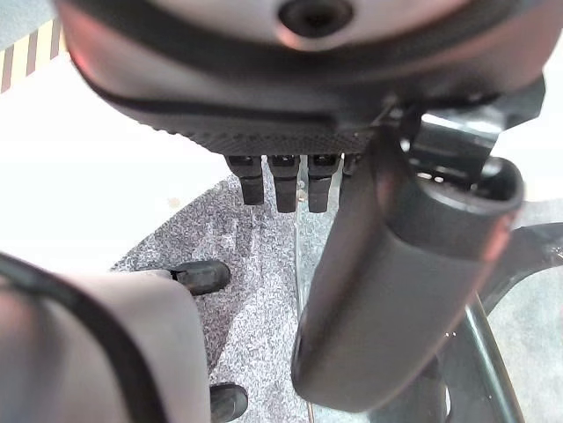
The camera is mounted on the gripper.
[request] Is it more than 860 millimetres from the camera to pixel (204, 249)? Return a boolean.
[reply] False
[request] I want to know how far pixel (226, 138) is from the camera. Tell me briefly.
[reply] Around 76 millimetres.
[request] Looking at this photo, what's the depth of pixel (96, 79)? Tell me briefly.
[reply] I'd estimate 58 millimetres.
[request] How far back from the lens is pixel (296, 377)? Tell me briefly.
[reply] Close to 102 millimetres.
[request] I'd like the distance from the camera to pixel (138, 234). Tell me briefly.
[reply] Maybe 556 millimetres.
